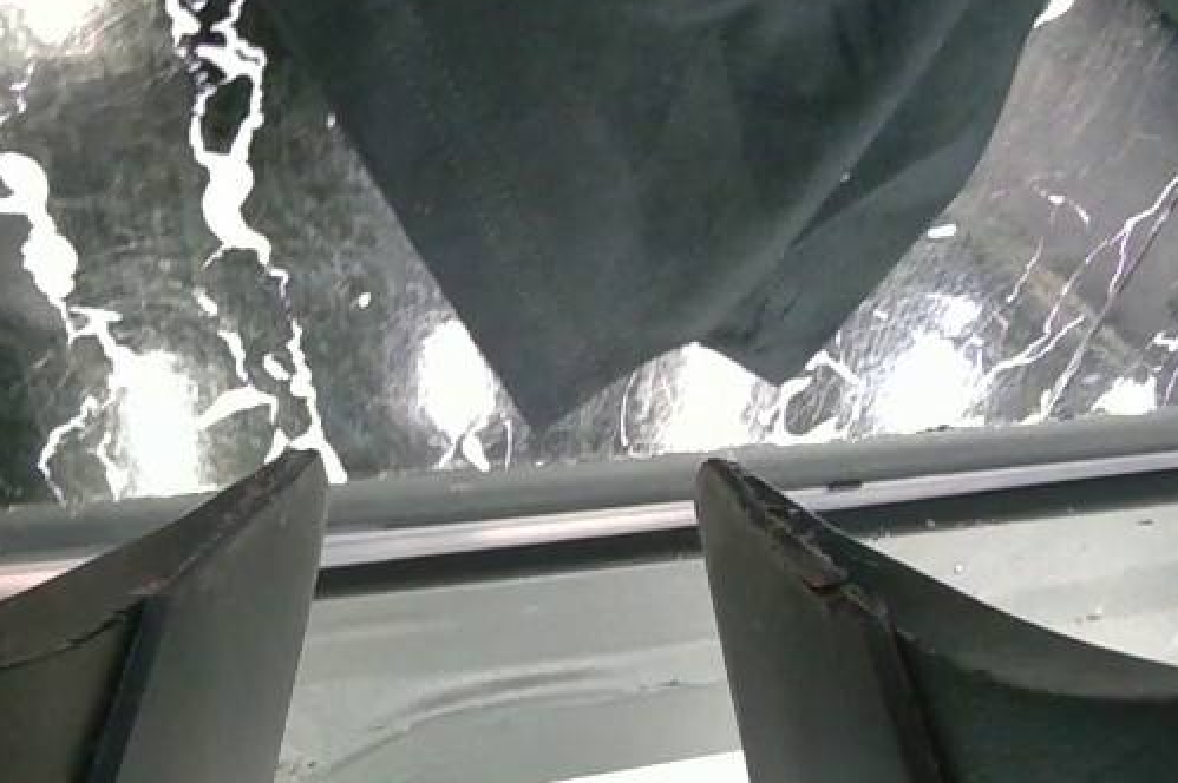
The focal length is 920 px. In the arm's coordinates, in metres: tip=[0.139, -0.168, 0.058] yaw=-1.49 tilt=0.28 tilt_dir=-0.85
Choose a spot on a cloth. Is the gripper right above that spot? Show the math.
Cloth: at (664, 53)
Spot straight below the gripper: (459, 298)
Gap right in the picture ≈ 0.039 m
Gap up in the picture ≈ 0.048 m
Picture right, in the arm's axes = (cos(yaw), sin(yaw)) = (cos(-1.49), sin(-1.49)) = (0.081, -0.997)
Picture up, in the arm's axes = (-sin(yaw), cos(yaw)) = (0.997, 0.081)
Move = gap right × picture right + gap up × picture up = 0.039 × (0.081, -0.997) + 0.048 × (0.997, 0.081) = (0.051, -0.035) m
Goal = tip + move = (0.139, -0.168) + (0.051, -0.035) = (0.190, -0.203) m
Length of the move = √(0.051² + (-0.035)²) = 0.062 m
Lined up (within 0.02 m)? 0.062 ≥ 0.02, so no
